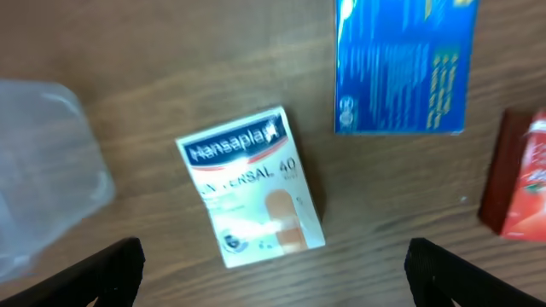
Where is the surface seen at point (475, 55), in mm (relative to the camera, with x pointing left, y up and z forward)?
(-143, 67, 191)

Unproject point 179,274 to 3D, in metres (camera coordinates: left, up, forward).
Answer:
(0.089, -0.120, 0.270)

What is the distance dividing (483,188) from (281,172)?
159mm

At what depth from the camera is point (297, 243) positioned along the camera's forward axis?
204mm

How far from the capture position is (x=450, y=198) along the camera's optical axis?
21.7cm

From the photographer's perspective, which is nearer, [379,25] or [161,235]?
[379,25]

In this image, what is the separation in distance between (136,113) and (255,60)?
0.369ft

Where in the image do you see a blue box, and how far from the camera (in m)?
(401, 63), 0.173 m

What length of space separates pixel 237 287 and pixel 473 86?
260 millimetres

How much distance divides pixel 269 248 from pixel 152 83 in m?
0.16

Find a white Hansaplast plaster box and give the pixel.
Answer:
(252, 182)

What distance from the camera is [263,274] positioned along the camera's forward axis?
257 mm

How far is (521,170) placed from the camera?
177mm

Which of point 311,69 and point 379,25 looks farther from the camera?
point 311,69

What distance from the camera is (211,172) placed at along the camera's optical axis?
19.6 cm

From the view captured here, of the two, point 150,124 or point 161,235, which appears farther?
point 161,235

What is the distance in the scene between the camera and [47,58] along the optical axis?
0.23m

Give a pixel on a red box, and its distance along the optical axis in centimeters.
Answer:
(520, 180), 17.7 centimeters

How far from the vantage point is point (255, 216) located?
200 millimetres

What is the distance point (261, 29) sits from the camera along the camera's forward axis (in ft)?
0.68
